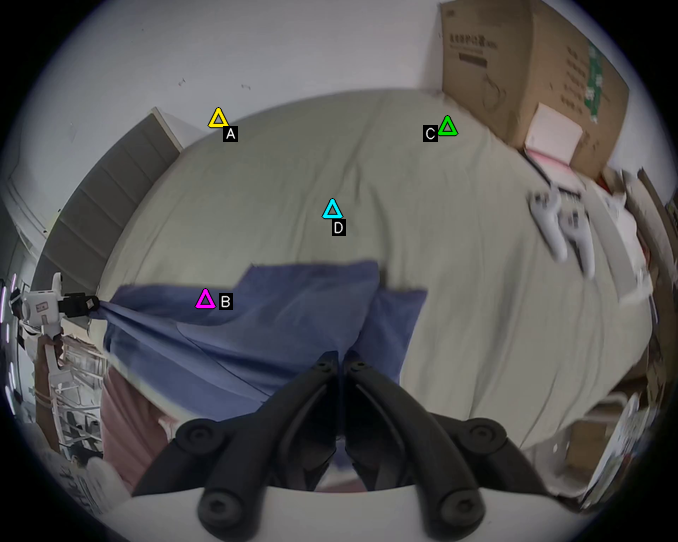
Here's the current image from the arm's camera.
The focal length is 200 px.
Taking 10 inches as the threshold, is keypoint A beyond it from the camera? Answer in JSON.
{"answer": true}
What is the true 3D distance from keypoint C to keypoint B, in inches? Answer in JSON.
{"answer_in": 26}
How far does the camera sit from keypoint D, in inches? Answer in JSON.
{"answer_in": 11}
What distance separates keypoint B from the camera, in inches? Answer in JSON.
{"answer_in": 10}
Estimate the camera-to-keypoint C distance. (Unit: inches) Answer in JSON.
{"answer_in": 15}
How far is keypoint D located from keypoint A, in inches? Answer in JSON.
{"answer_in": 44}
